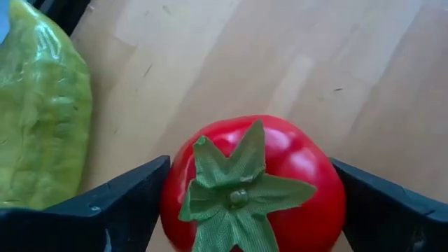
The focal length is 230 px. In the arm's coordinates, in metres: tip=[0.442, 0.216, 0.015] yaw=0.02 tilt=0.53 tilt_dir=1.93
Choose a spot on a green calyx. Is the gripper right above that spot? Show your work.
Green calyx: at (238, 192)
Spot straight below the gripper: (246, 167)
Error right in the image ≈ 0.002 m
Error up in the image ≈ -0.007 m
Image right, in the arm's axes = (cos(yaw), sin(yaw)) = (cos(0.02), sin(0.02)) = (1.000, 0.020)
Image up, in the arm's axes = (-sin(yaw), cos(yaw)) = (-0.020, 1.000)
Move = error right × image right + error up × image up = 0.002 × (1.000, 0.020) + (-0.007) × (-0.020, 1.000) = (0.002, -0.007) m
Target = tip + move = (0.442, 0.216) + (0.002, -0.007) = (0.444, 0.209) m
Distance to move = √(0.002² + (-0.007)²) = 0.007 m
Lined up (within 0.02 m)? 0.007 < 0.02, so yes
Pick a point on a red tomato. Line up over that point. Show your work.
Red tomato: at (253, 185)
Spot straight below the gripper: (246, 167)
Error right in the image ≈ 0.007 m
Error up in the image ≈ -0.005 m
Image right, in the arm's axes = (cos(yaw), sin(yaw)) = (cos(0.02), sin(0.02)) = (1.000, 0.020)
Image up, in the arm's axes = (-sin(yaw), cos(yaw)) = (-0.020, 1.000)
Move = error right × image right + error up × image up = 0.007 × (1.000, 0.020) + (-0.005) × (-0.020, 1.000) = (0.007, -0.005) m
Target = tip + move = (0.442, 0.216) + (0.007, -0.005) = (0.449, 0.211) m
Distance to move = √(0.007² + (-0.005)²) = 0.009 m
Lined up already (within 0.02 m)? 0.009 < 0.02, so yes
